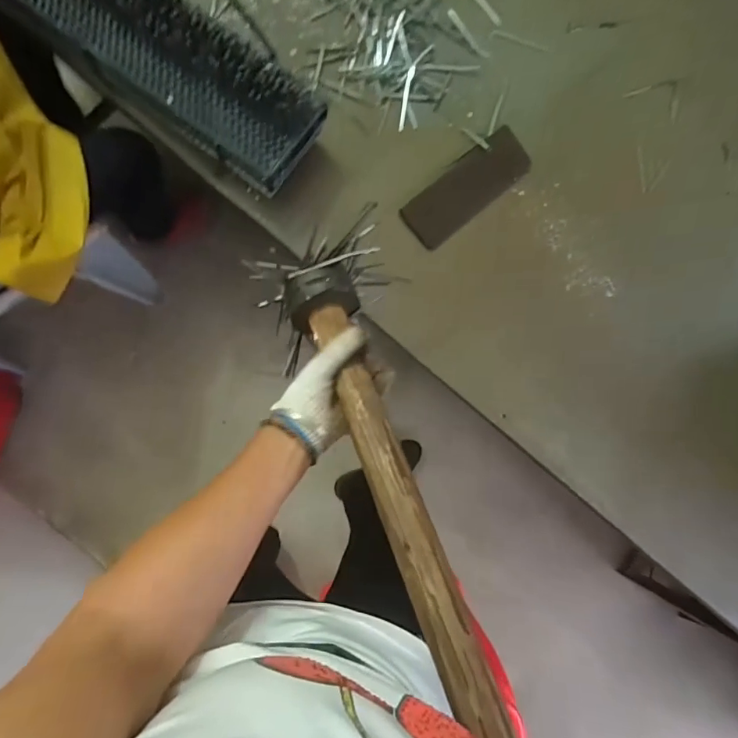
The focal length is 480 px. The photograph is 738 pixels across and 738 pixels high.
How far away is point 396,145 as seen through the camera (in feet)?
2.719

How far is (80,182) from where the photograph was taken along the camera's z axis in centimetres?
77.2

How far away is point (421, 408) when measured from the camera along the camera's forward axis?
1.281 meters

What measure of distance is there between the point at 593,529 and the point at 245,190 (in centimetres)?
132.8

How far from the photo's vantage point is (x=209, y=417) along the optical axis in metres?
1.278

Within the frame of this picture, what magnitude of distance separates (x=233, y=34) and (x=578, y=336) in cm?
71.9

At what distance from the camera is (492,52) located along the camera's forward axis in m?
0.871

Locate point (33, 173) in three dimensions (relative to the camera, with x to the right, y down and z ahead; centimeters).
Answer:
(-51.1, -29.8, 73.1)

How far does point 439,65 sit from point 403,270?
36.9 cm

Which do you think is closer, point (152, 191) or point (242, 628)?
point (242, 628)

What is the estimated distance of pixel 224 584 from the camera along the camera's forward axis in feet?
1.199

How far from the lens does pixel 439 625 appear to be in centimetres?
37.9

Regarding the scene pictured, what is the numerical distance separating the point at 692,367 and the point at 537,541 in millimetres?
823

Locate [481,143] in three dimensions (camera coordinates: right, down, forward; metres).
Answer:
(0.201, -0.403, 0.859)

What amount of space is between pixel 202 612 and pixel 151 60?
715 millimetres

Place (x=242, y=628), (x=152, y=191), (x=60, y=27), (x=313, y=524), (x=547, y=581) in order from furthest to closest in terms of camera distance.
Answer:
(x=547, y=581), (x=313, y=524), (x=152, y=191), (x=60, y=27), (x=242, y=628)

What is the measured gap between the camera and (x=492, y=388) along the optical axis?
813 millimetres

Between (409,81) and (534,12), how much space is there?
1.024 ft

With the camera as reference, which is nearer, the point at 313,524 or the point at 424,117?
the point at 424,117

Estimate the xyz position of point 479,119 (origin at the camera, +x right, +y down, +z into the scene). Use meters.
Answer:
(0.199, -0.450, 0.866)

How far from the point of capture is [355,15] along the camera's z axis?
0.829 meters

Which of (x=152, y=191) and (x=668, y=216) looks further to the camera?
(x=152, y=191)

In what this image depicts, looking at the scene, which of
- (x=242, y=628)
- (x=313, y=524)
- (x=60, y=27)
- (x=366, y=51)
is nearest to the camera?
(x=242, y=628)
